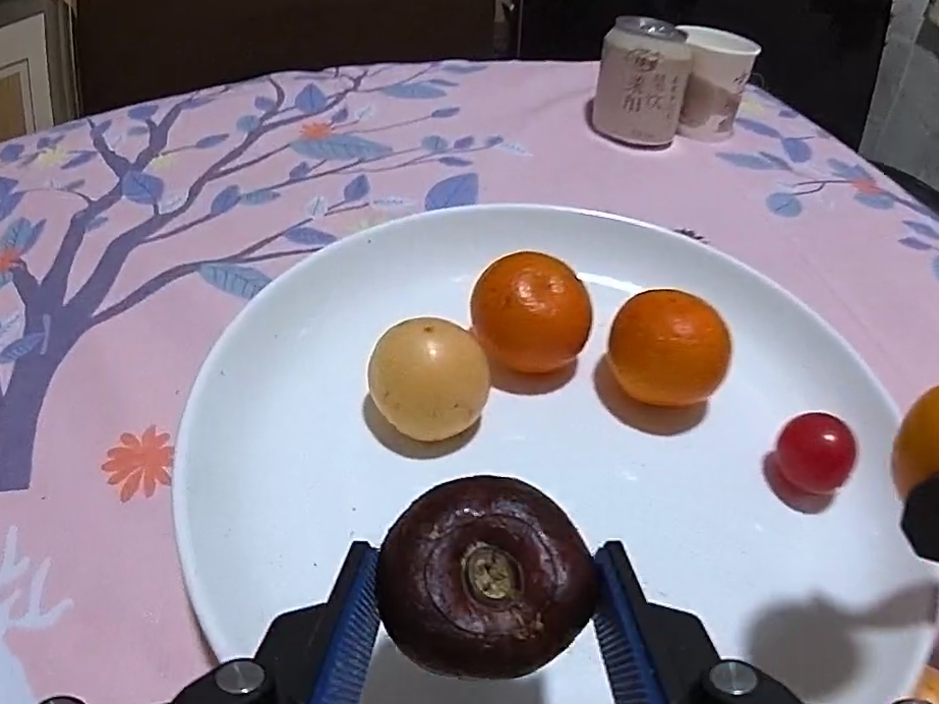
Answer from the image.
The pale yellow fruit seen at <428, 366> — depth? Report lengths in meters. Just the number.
0.20

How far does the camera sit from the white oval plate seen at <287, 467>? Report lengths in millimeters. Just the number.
194

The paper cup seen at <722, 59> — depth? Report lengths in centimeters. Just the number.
39

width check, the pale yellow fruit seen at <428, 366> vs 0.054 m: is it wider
no

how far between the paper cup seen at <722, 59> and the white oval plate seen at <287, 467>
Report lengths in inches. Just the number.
16

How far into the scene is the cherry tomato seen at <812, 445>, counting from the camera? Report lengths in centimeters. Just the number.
20

